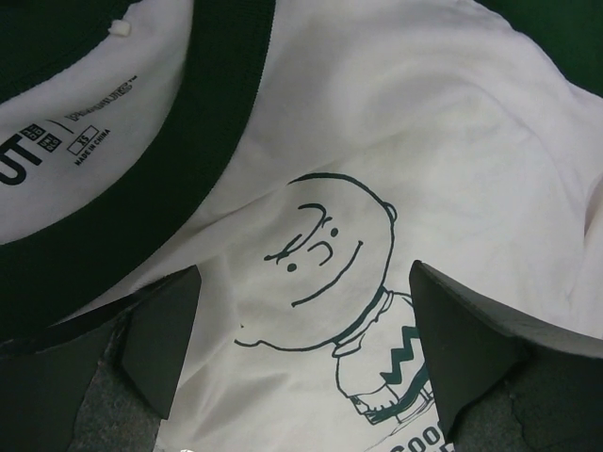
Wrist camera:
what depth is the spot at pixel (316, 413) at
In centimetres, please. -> 23.1 cm
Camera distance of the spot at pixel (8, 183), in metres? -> 0.127 m
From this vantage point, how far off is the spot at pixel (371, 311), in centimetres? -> 22.0 cm
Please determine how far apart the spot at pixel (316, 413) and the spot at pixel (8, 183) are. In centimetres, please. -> 20.2 cm
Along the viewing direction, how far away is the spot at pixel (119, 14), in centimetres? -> 12.3 cm
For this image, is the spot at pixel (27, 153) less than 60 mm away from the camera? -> No
